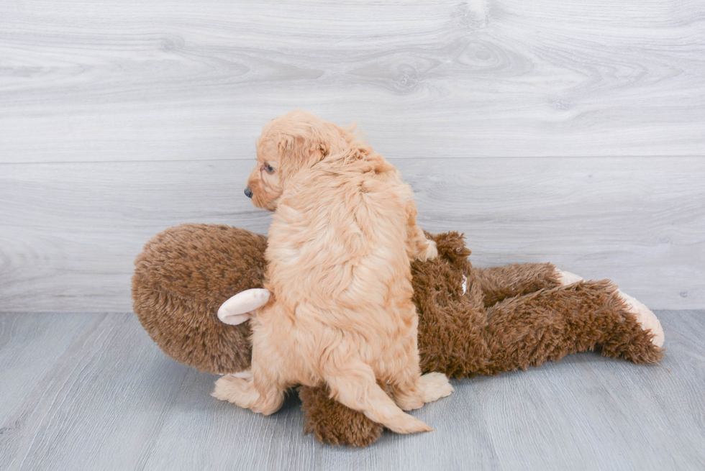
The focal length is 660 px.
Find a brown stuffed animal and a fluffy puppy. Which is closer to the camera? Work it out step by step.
Brown stuffed animal: pixel (442, 303), depth ≈ 74.1 cm
Fluffy puppy: pixel (337, 277), depth ≈ 61.7 cm
Comparison: 61.7 < 74.1
Answer: fluffy puppy
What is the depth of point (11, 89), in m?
0.82
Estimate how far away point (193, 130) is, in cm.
81.1
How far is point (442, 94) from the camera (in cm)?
79.1
